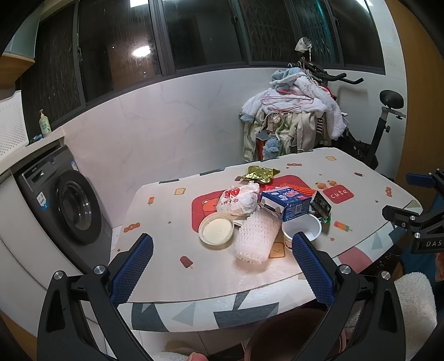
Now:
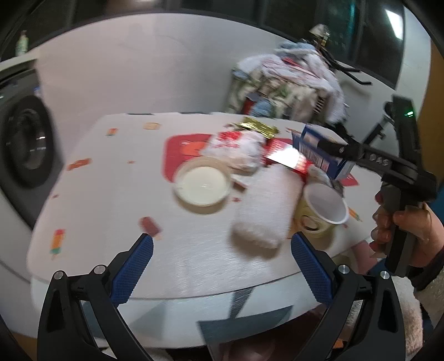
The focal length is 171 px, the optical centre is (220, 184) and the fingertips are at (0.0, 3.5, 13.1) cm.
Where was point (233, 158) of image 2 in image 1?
[234, 210]
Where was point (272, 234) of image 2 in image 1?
[258, 255]
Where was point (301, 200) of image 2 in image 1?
[281, 230]
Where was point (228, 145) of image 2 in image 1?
[231, 200]
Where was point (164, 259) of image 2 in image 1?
[194, 279]
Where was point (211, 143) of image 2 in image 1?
[220, 200]
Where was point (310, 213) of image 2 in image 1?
[287, 238]
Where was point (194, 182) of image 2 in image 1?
[211, 230]
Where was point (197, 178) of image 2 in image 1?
[213, 227]
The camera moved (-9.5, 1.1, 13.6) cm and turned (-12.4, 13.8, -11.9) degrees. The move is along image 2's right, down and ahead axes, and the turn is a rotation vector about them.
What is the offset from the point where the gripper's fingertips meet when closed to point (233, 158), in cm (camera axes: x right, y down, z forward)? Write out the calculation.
In image 1: (234, 210)
Lens distortion: small
Without the rotation = (234, 210) rotated by (12.4, -13.8, 11.9) degrees = (191, 171)
Shift in x = 191 − 233 = -42 px
Pixels from centre = 191 − 220 = -29 px
Depth = (focal length × move right − pixels from centre × move ahead) / shift = (171 × (-9.5) − (-29) × 13.6) / (-42) = (-1624.5 − (-394.4)) / (-42) = -1230.1 / (-42) = 29.3 cm
Right of the camera = (x − centre x) × depth / focal length = (233 − 220) × 29.3 / 171 = 2.2 cm
Down from the camera = (y − centre y) × depth / focal length = (158 − 184) × 29.3 / 171 = -4.5 cm
Offset = (right, down, depth) − fingertips = (2.2, -4.5, 29.3) − (0.0, 3.5, 13.1) = (2.2, -8.0, 16.2) cm
Between the fingers? no
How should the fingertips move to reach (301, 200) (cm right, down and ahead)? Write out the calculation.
In image 1: (281, 230)
Lens distortion: small
Without the rotation = (281, 230) rotated by (12.4, -13.8, 11.9) degrees = (230, 197)
Shift in x = 230 − 301 = -71 px
Pixels from centre = 230 − 220 = 10 px
Depth = (focal length × move right − pixels from centre × move ahead) / shift = (171 × (-9.5) − 10 × 13.6) / (-71) = (-1624.5 − 136) / (-71) = -1760.5 / (-71) = 24.8 cm
Right of the camera ≈ 12.8 cm
Down from the camera ≈ 2.6 cm
Offset = (right, down, depth) − fingertips = (12.8, 2.6, 24.8) − (0.0, 3.5, 13.1) = (12.8, -0.9, 11.7) cm
Between the fingers? no
